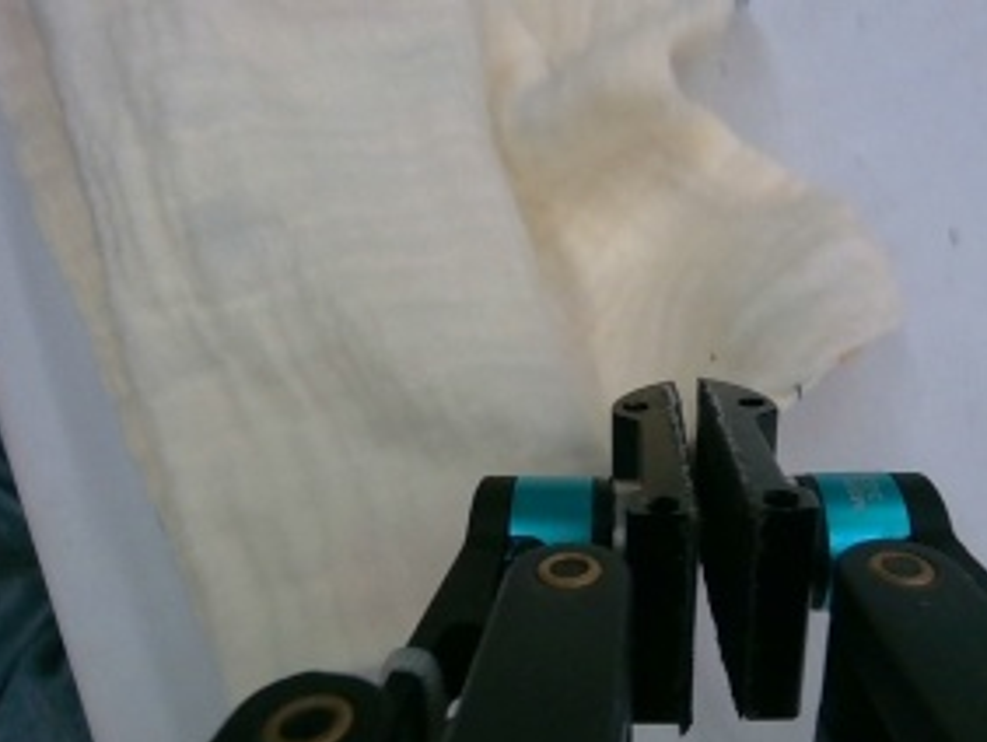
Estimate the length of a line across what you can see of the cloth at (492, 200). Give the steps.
Physical size ≈ 14.5 cm
Endpoints: (103, 359), (709, 112)
Size in the image = √((709 - 103)² + (359 - 112)²) = 654 px
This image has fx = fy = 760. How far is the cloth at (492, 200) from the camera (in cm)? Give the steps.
Depth = focal length × physical size / size in the image = 760 × 14.5 / 654 = 16.9 cm
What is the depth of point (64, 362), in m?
0.166
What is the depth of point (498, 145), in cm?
17.0
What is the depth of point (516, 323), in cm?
15.1
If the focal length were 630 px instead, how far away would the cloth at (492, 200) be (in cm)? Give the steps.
Depth = focal length × physical size / size in the image = 630 × 14.5 / 654 = 14.0 cm
